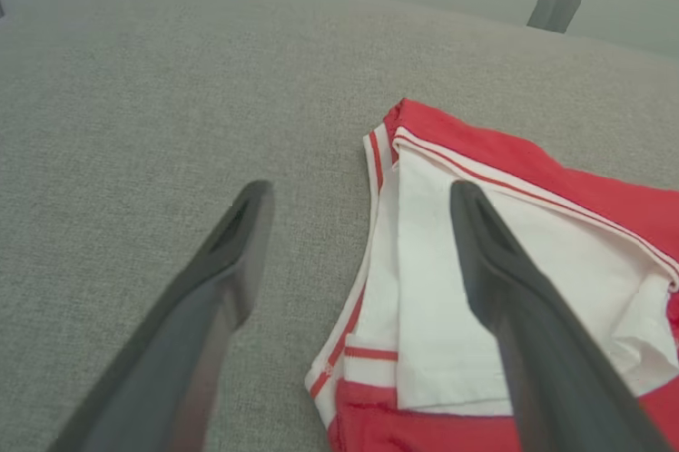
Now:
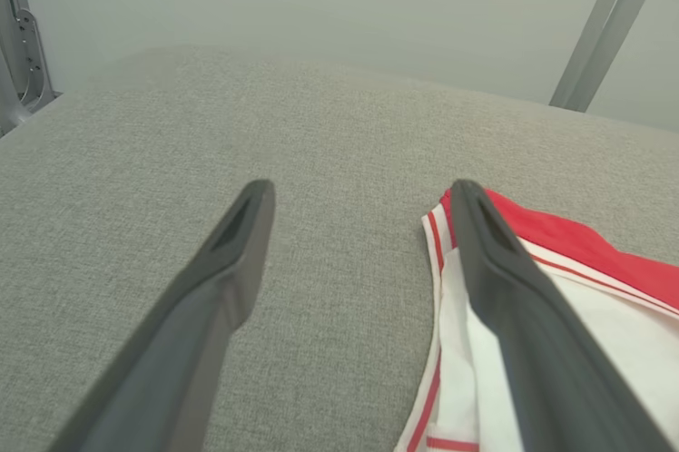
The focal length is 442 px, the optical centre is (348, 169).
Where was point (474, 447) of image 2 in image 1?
[393, 355]
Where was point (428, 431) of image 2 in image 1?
[348, 341]
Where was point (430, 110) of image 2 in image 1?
[389, 28]
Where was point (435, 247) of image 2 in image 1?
[375, 165]
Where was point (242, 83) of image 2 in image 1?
[187, 2]
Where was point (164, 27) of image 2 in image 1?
out of view
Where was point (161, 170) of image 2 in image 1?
[92, 95]
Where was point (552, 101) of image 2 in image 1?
[530, 23]
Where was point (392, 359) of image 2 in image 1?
[323, 276]
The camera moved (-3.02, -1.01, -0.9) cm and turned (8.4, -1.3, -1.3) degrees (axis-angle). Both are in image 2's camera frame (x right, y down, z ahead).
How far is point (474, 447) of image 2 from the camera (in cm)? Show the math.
Same point in image 1: (393, 355)
Lens distortion: small
Corrected for the turn = (393, 355) rotated by (-8.4, 1.3, 1.3) degrees = (402, 439)
Disparity in x = 402 - 474 = -72 px
Pixels from centre = 402 - 348 = 54 px
Depth = (focal length × move right - pixels from centre × move ahead) / disparity = (442 × (-3.02) - 54 × (-0.9)) / (-72) = (-1334.84 - (-48.6)) / (-72) = -1286.24 / (-72) = 17.9 cm
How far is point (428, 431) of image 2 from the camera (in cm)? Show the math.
Same point in image 1: (348, 341)
Lens distortion: small
Corrected for the turn = (348, 341) rotated by (-8.4, 1.3, 1.3) degrees = (353, 421)
Disparity in x = 353 - 428 = -75 px
Pixels from centre = 353 - 348 = 5 px
Depth = (focal length × move right - pixels from centre × move ahead) / disparity = (442 × (-3.02) - 5 × (-0.9)) / (-75) = (-1334.84 - (-4.5)) / (-75) = -1330.34 / (-75) = 17.7 cm
